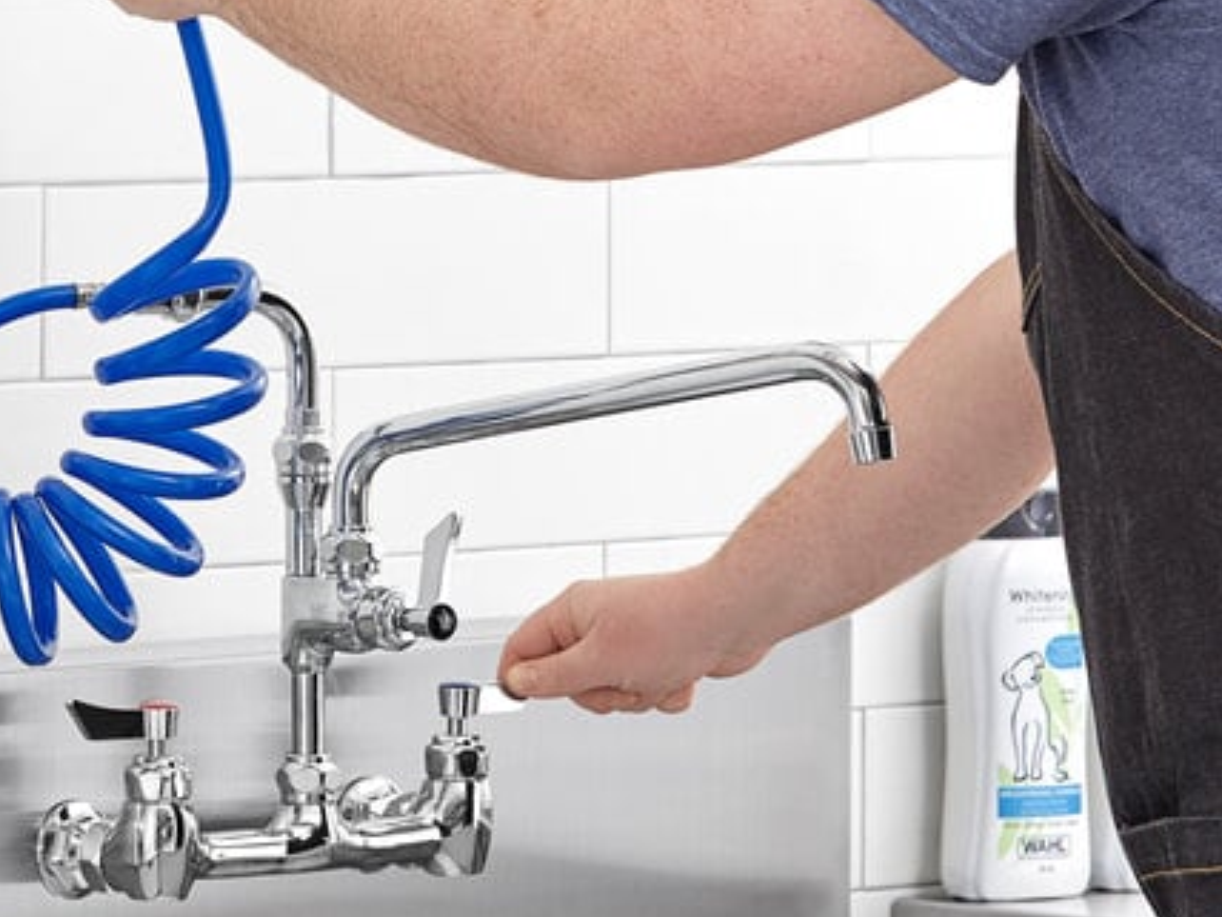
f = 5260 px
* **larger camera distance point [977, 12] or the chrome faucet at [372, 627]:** the chrome faucet at [372, 627]
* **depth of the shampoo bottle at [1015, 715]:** 2.95 m
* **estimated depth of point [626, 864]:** 2.82 m
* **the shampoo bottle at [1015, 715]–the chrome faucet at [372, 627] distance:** 0.50 m
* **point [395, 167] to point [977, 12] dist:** 0.77 m
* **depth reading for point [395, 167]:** 2.84 m
